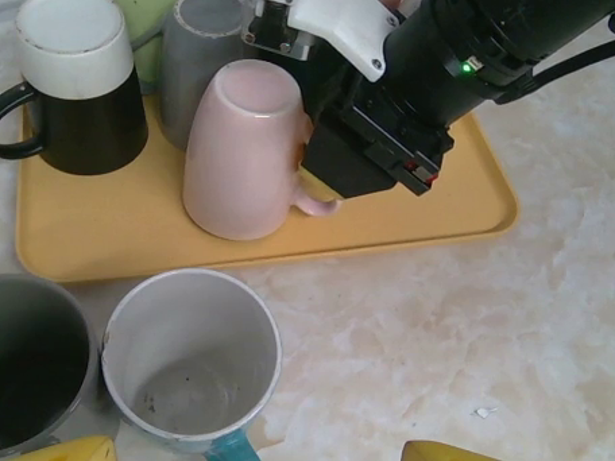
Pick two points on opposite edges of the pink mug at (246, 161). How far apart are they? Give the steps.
True size: about 11.6 cm
Endpoints: (216, 74), (272, 233)
Size in pixels = sqrt((272 - 216)^2 + (233 - 74)^2) = 169 px
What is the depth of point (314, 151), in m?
0.306
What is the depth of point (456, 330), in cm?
37.6
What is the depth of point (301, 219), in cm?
40.4
